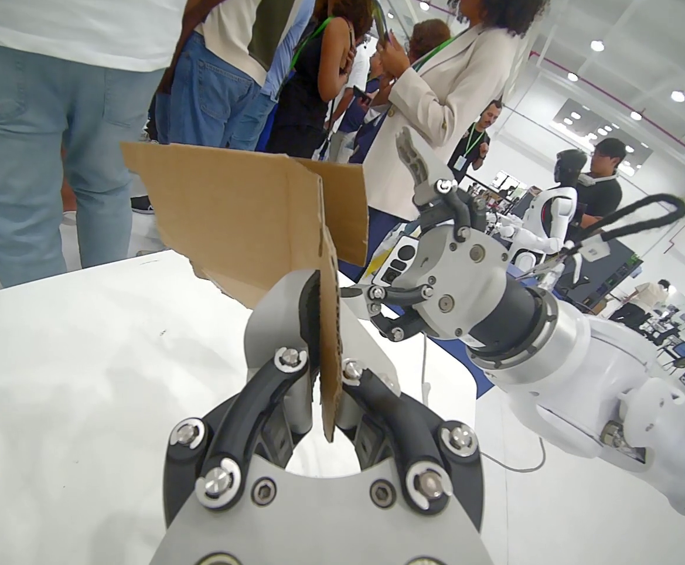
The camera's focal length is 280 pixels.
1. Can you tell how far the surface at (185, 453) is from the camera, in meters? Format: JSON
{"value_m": 0.061}
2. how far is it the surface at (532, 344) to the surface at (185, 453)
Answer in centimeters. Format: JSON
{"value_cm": 20.6}
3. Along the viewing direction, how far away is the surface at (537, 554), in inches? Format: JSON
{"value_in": 45.0}
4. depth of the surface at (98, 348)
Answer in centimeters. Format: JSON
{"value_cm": 28.0}
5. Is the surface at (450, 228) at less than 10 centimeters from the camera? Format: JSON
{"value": false}
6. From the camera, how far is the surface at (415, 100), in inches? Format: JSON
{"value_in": 31.1}
